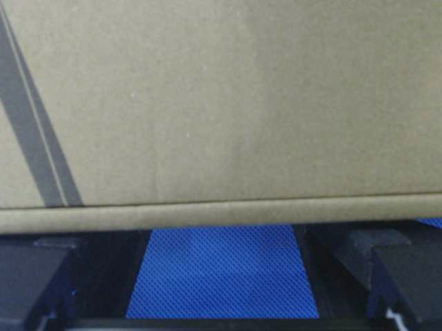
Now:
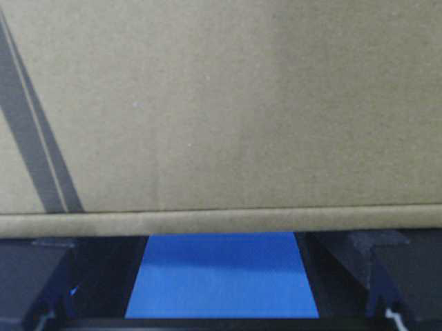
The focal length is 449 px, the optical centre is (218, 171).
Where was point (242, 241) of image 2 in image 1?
[273, 278]
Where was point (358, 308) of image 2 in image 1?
on the gripper
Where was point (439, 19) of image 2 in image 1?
out of view
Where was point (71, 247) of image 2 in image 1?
on the gripper
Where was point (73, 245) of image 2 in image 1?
on the gripper
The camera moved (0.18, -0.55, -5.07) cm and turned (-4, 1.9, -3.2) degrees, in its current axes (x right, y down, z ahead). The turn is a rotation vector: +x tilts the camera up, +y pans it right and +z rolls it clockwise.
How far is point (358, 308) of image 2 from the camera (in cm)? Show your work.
Match in image 1: it moves with the camera, so can't triangulate
Depth: about 11.4 cm
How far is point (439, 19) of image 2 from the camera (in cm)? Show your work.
Match in image 1: out of view, so can't triangulate
Depth: about 7.7 cm
